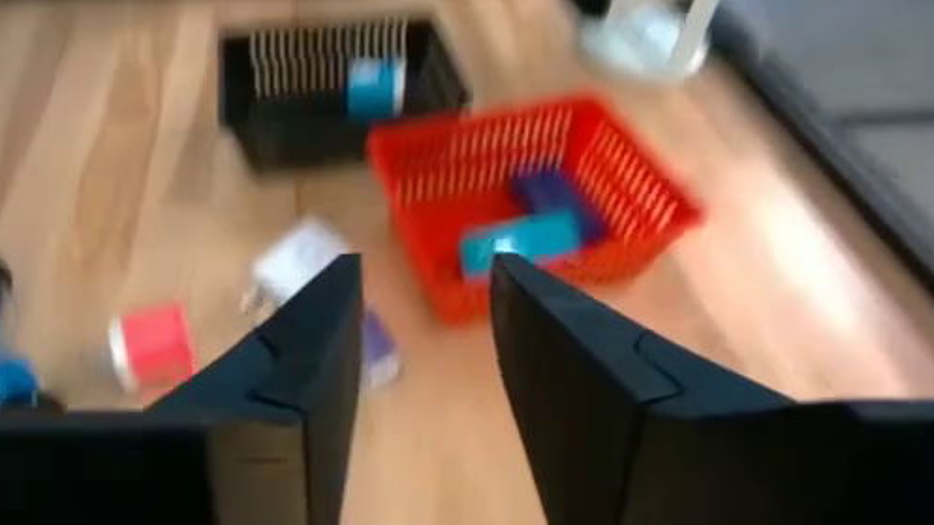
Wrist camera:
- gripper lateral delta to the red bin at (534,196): 0.082 meters right.
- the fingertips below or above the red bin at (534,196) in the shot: Below.
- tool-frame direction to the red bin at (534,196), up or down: Down.
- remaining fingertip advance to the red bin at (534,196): 0.248 meters.
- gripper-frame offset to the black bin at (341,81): 0.040 meters left, 0.036 meters down, 0.357 meters forward.
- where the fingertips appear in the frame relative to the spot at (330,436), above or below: Above.
